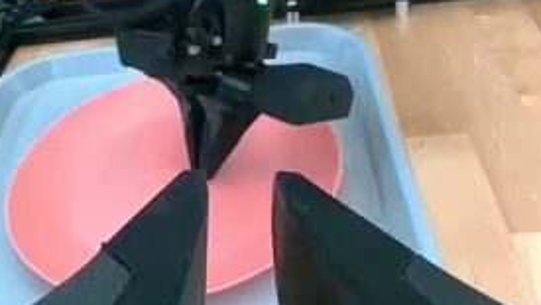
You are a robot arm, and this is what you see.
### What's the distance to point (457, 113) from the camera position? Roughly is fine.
52cm

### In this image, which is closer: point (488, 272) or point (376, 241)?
point (376, 241)

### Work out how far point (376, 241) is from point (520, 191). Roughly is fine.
40cm

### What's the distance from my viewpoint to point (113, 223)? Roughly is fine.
45cm

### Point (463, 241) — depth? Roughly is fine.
43cm

